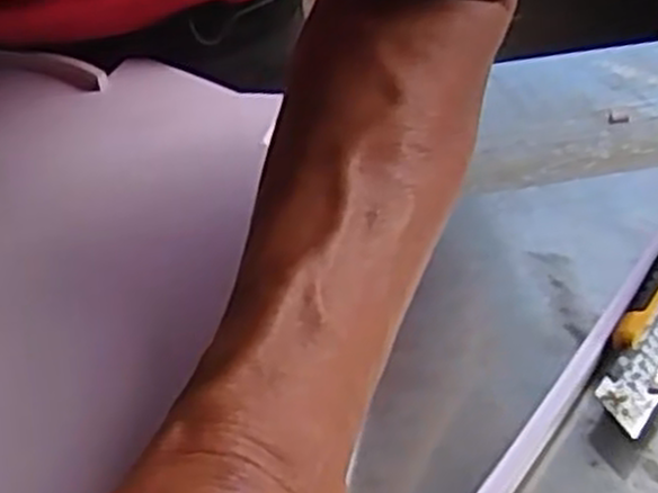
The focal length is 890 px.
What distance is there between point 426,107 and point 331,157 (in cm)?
4.3

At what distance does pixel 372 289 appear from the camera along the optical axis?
0.27m

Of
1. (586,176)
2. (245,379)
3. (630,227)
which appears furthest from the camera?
(586,176)

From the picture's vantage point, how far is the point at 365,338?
26.6 cm

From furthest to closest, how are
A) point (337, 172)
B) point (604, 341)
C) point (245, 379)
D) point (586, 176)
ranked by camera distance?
point (586, 176) > point (604, 341) > point (337, 172) > point (245, 379)

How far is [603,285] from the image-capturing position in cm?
34.9

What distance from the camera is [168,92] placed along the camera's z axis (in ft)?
1.60

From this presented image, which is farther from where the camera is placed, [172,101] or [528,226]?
[172,101]

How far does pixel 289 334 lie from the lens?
248mm

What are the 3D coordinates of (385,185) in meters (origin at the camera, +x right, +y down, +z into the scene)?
(0.018, -0.020, 0.288)

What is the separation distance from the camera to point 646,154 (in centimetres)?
42.4

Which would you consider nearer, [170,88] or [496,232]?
[496,232]

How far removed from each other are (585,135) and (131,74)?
249mm

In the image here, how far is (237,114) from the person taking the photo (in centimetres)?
47.0

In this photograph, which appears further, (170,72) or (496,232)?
(170,72)

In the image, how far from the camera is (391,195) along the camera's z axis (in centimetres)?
28.7

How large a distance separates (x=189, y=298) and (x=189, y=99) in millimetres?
151

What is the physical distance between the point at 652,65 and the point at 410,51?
9.54 inches

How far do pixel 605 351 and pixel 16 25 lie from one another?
14.40 inches

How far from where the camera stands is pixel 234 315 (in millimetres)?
256

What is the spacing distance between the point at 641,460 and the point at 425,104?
0.449ft

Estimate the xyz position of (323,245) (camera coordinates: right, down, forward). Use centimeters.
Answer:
(-0.2, 0.0, 26.6)

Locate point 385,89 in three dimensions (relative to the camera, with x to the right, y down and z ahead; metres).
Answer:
(0.019, -0.054, 0.302)
